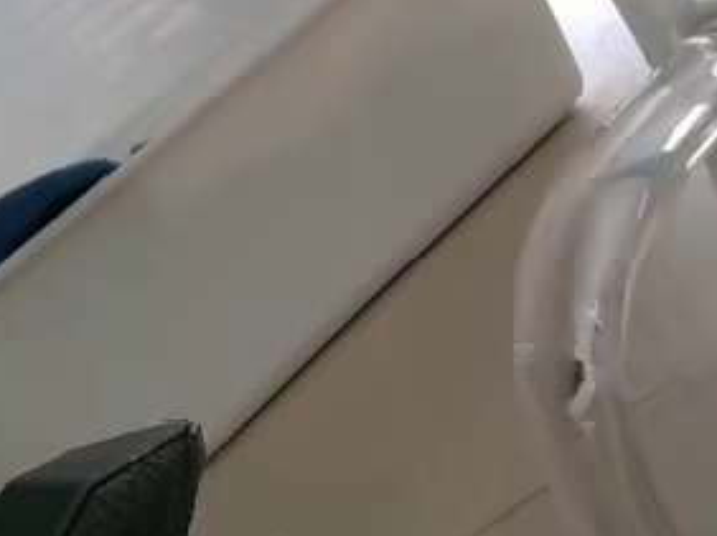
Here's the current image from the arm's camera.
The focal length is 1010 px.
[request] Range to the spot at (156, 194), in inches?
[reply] 11.2 in
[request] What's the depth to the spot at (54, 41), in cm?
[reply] 68.6 cm
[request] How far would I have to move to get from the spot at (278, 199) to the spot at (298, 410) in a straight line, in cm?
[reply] 6.1 cm
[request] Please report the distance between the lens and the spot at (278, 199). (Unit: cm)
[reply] 30.0 cm
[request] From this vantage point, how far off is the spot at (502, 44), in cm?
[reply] 32.7 cm
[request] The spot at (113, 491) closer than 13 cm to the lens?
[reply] yes
